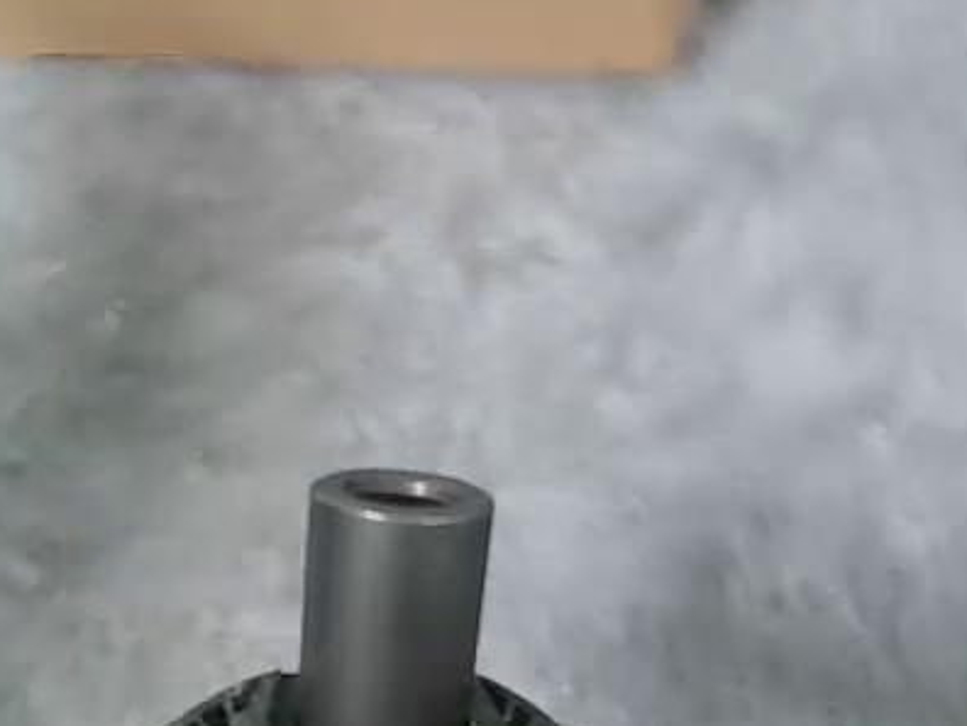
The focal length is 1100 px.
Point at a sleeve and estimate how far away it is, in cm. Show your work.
Position in the image: (394, 612)
Endpoints: (300, 649), (473, 661)
Apparent span = sqrt((473 - 300)**2 + (661 - 649)**2) = 173 px
True span ~ 1.9 cm
Depth = focal length * true span / apparent span = 1100 * 1.9 / 173 = 12.1 cm
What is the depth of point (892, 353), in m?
0.232
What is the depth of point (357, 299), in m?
0.253
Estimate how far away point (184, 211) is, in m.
0.268
